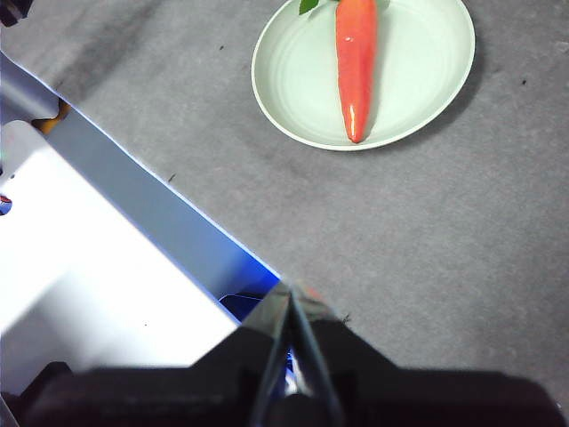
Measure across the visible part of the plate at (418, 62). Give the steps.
Real size ≈ 19.2 cm
Edges: (251, 75), (468, 75)
Size in the image = 468 - 251 = 217 px
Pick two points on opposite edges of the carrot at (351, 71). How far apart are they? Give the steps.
Real size ≈ 3.1 cm
Edges: (337, 71), (372, 71)
Size in the image = 372 - 337 = 35 px
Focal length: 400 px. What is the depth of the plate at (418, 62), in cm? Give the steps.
Depth = focal length * real size / size in the image = 400 * 19.2 / 217 = 35.4 cm
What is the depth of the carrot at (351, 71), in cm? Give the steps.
Depth = focal length * real size / size in the image = 400 * 3.1 / 35 = 35.4 cm
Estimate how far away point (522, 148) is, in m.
0.320
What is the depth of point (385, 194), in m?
0.338
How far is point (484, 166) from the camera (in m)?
0.323
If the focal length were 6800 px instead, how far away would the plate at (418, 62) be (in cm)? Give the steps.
Depth = focal length * real size / size in the image = 6800 * 19.2 / 217 = 601.7 cm
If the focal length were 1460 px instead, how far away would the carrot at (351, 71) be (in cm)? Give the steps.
Depth = focal length * real size / size in the image = 1460 * 3.1 / 35 = 129.3 cm
